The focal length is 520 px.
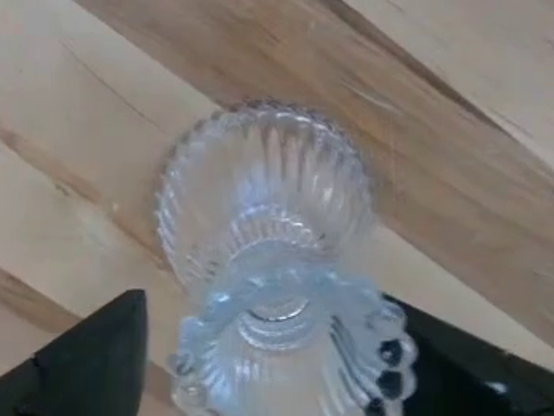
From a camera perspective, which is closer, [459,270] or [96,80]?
[96,80]

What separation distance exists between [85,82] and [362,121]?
3.36 inches

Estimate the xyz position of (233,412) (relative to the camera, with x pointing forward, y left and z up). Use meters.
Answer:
(0.078, 0.007, -0.031)

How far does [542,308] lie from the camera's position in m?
0.186

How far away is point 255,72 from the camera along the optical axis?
0.510 feet

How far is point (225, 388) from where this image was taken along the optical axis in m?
0.080

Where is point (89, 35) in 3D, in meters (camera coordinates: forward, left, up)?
(0.149, 0.056, 0.051)

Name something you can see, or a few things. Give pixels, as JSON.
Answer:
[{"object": "ribbed clear glass holder", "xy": [269, 220]}]

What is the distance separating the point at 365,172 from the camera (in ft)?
0.549

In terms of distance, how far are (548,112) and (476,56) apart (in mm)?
28

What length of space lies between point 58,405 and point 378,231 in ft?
0.429

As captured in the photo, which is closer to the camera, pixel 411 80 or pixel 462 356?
pixel 462 356

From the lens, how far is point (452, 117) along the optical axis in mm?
163

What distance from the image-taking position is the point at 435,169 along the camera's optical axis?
6.63 inches

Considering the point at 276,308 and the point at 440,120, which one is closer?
the point at 276,308

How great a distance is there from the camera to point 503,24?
156mm

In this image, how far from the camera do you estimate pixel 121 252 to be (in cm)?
17.1

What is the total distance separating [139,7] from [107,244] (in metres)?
0.076
